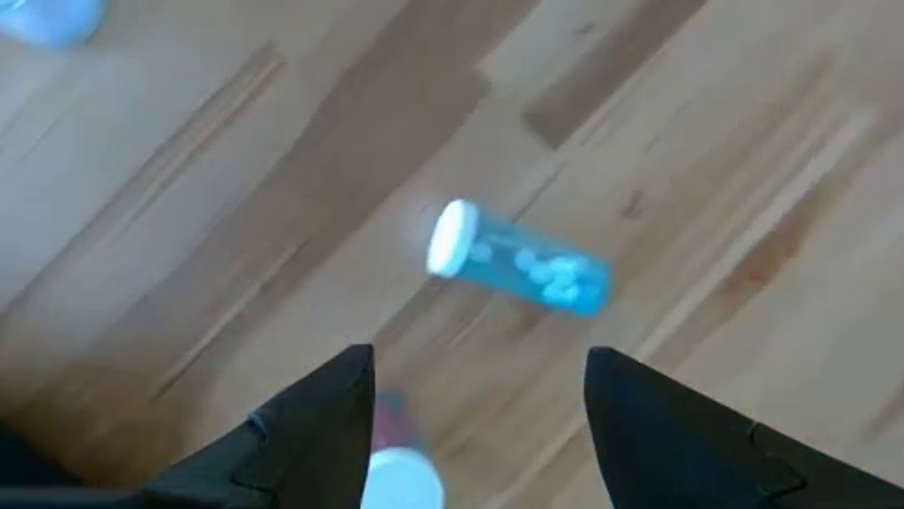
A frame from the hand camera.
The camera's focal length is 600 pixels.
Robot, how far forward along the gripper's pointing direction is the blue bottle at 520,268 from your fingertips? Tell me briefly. Approx. 4.4 inches.
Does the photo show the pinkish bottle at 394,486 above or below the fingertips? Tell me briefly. In the photo, the pinkish bottle at 394,486 is below the fingertips.
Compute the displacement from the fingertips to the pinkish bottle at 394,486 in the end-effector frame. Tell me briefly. About 0.9 inches left, 2.6 inches down and 1.9 inches forward.
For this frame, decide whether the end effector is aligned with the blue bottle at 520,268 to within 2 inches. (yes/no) Yes.
